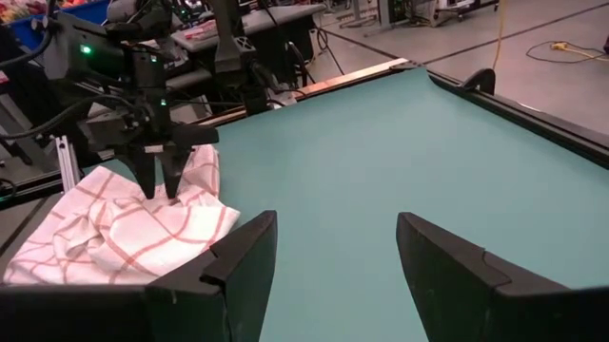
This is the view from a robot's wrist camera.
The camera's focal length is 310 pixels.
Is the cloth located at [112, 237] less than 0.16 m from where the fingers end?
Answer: no
